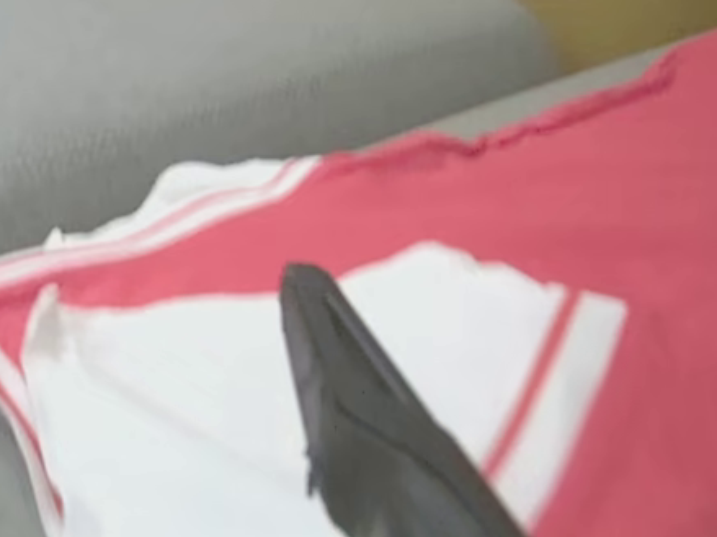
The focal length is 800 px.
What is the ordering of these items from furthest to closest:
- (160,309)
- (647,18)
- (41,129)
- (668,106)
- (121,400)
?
(647,18) → (41,129) → (668,106) → (160,309) → (121,400)

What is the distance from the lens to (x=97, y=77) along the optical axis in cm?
47.9

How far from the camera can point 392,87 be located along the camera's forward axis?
56.8 centimetres

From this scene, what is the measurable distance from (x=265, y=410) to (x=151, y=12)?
0.44 meters

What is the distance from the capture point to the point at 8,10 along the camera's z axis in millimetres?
569

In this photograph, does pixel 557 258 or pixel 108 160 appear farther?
pixel 108 160

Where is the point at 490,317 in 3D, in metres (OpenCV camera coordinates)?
(0.033, 0.013, 0.229)

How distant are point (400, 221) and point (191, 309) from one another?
8.4 centimetres

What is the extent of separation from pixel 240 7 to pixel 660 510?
489mm

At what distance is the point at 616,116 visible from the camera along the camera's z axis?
0.37 metres

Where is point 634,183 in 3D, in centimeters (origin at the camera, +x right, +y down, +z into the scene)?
(9.2, -3.0, 31.3)

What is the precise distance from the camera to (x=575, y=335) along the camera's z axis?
22.2 cm

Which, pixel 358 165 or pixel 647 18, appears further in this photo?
pixel 647 18

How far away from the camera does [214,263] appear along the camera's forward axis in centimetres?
26.5

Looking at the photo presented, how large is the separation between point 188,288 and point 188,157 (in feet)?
0.78

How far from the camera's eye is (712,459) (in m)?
0.19

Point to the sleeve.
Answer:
(200, 487)

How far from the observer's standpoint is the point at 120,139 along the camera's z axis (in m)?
0.45
